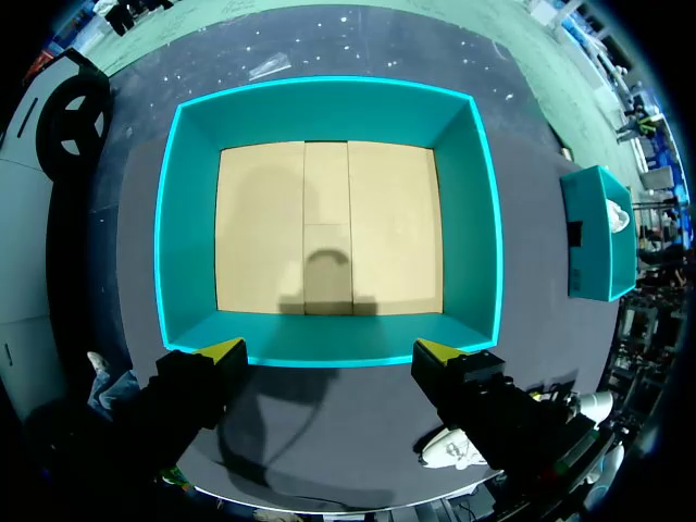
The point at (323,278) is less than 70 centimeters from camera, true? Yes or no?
Yes.

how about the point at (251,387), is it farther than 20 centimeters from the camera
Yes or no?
Yes.

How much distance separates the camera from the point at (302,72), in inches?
~12.9 inches.

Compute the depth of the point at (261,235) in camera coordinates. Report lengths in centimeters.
~32.5 centimeters.

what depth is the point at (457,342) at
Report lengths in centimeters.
~21.5 centimeters.

